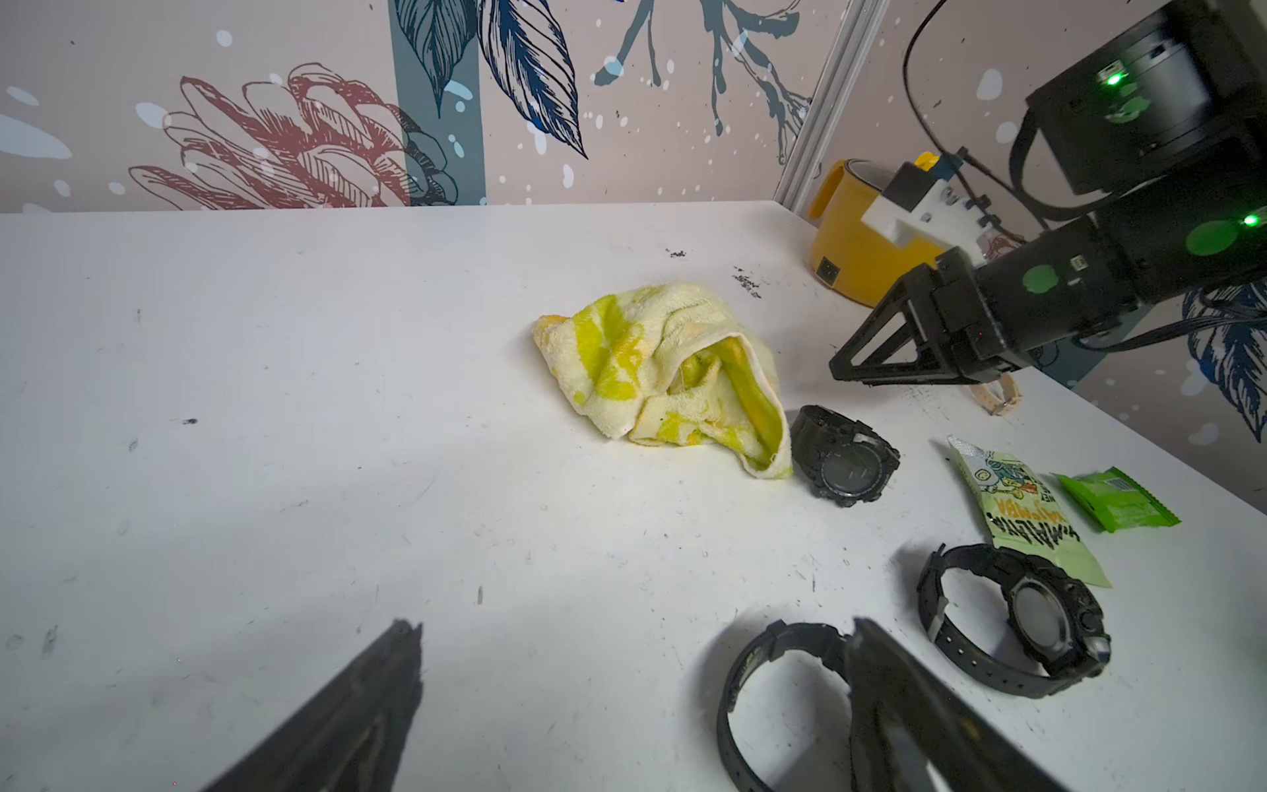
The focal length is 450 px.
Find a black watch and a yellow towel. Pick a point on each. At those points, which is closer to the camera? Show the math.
Black watch: at (1053, 608), depth ~ 24.1 cm
Yellow towel: at (657, 367), depth ~ 31.9 cm
Comparison: 24.1 < 31.9
Answer: black watch
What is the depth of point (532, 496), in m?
0.266
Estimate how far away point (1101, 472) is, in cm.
41.6
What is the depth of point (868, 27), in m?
0.684
